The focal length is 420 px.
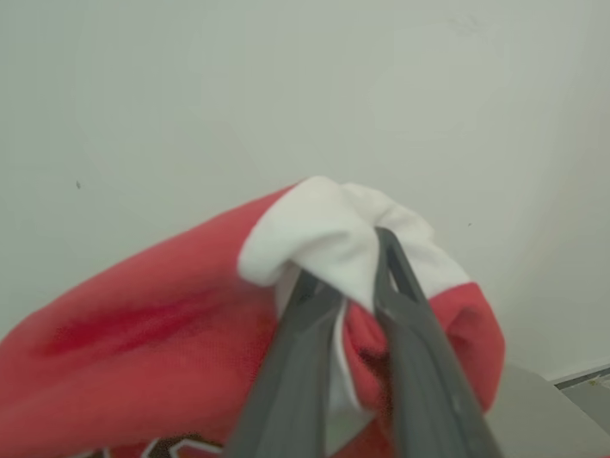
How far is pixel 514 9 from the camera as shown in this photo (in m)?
0.558

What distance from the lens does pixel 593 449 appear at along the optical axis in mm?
578

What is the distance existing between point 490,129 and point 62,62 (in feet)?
1.885

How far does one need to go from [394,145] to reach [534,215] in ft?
1.218

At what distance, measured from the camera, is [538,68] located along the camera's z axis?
24.35 inches

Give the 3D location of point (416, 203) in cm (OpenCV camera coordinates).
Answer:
(17.6, -4.1, 63.8)

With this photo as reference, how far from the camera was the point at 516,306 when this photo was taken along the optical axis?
850 millimetres

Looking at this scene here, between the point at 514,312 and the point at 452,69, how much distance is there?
56.0 cm

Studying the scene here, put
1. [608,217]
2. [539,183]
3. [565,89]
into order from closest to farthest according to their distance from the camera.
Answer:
[565,89]
[539,183]
[608,217]

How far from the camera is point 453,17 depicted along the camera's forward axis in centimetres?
53.0

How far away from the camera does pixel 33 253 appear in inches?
18.28

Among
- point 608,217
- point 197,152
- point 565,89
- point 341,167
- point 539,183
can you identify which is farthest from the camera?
point 608,217

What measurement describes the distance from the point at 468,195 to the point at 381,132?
8.49 inches

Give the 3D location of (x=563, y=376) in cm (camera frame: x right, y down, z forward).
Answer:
(71.1, 40.8, 107.3)

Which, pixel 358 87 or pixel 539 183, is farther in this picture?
pixel 539 183

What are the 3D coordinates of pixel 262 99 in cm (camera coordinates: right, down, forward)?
(-4.8, -15.2, 48.6)

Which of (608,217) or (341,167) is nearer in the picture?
(341,167)

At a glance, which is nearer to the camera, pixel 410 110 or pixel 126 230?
pixel 126 230

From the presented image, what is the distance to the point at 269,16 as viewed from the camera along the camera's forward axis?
452 mm

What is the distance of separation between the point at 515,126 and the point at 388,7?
0.307 meters

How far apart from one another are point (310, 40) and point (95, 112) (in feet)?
0.803

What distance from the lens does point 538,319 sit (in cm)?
90.4

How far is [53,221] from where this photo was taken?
0.459 meters
